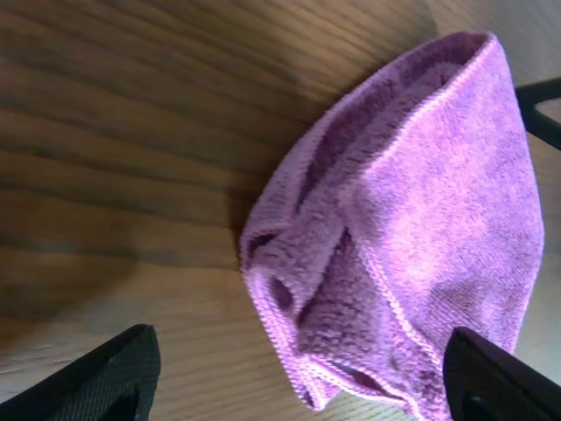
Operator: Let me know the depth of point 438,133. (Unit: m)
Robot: Around 0.139 m.
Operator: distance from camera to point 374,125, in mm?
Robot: Around 140 mm.
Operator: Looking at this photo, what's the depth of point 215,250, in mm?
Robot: Around 135 mm.
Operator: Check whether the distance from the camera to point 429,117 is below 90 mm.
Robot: Nope.
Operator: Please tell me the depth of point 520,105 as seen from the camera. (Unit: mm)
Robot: Around 185 mm.
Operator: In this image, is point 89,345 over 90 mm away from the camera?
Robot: Yep.
